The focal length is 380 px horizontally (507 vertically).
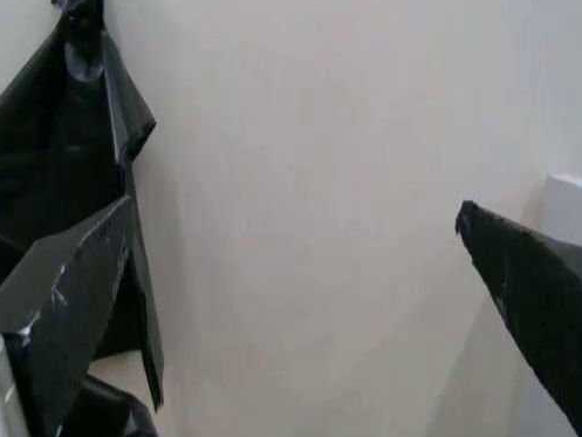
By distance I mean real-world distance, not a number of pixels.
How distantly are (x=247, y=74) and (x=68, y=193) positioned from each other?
264 mm

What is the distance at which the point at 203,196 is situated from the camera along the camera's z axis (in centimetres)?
51.4

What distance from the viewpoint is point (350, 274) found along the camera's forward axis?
561 millimetres

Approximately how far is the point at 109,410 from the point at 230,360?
0.735ft

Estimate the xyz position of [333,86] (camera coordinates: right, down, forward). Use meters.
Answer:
(0.054, -0.131, 0.505)

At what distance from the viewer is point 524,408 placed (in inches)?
23.71

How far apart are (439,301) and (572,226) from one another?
175 mm

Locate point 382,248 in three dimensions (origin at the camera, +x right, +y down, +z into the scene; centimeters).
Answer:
(12.7, 3.2, 55.8)

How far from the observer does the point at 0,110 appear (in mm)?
412

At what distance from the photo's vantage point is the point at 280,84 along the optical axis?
49.7 cm

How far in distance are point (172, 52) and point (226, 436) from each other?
43.5 cm

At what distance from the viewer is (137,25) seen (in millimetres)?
462

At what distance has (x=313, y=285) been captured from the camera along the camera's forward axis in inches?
21.95

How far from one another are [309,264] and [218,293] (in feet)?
0.44

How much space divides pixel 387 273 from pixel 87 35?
1.524ft

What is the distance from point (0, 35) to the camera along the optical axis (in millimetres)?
444

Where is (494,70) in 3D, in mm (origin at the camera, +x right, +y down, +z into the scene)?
(268, -147, 524)

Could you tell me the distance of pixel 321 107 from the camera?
1.669 ft
